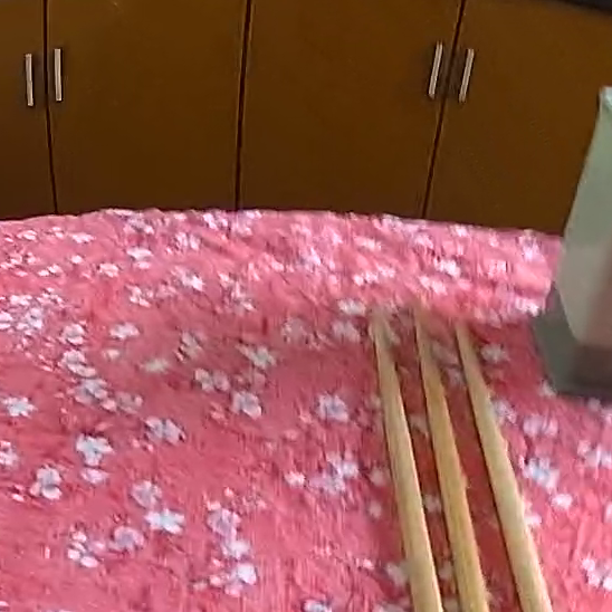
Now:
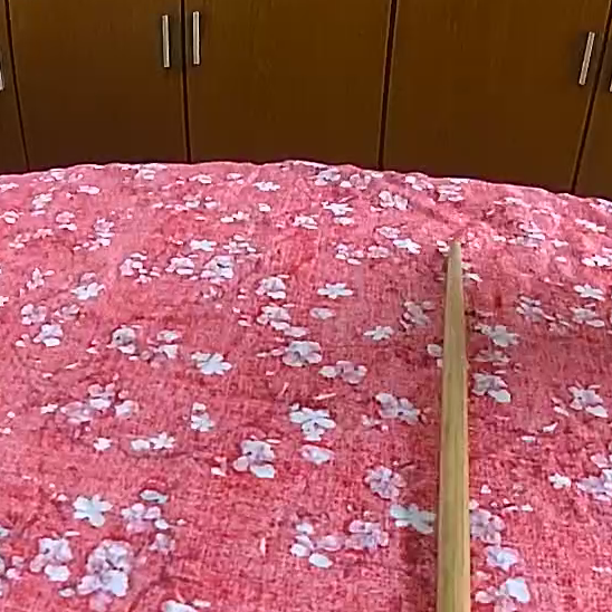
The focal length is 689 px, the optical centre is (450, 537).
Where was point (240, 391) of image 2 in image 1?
[39, 427]
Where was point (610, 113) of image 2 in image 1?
[460, 122]
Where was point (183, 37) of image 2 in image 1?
[45, 74]
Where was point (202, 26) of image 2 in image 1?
[63, 62]
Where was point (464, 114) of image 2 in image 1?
[316, 134]
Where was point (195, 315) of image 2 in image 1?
[9, 364]
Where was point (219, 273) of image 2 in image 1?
[31, 324]
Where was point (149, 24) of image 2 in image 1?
[13, 62]
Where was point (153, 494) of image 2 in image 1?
out of view
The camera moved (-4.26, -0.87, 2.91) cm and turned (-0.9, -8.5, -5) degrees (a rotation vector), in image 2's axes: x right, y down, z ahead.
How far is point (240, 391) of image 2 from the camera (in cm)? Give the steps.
Same point in image 1: (39, 427)
Lens distortion: too large to triangulate
Estimated depth ≈ 18.4 cm
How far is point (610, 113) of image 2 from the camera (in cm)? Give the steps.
Same point in image 1: (460, 122)
Lens distortion: too large to triangulate
Estimated depth ≈ 109.4 cm
